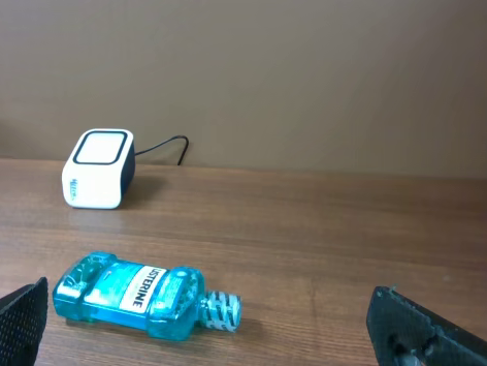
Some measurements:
Image-space vertical direction of the white barcode scanner relative to the blue bottle: up or down? Answer: up
Does the white barcode scanner come in wider than 20 cm? Yes or no? Answer: no
Answer farther or closer: relative to the camera, which way must the white barcode scanner move to reach the blue bottle? Answer: closer
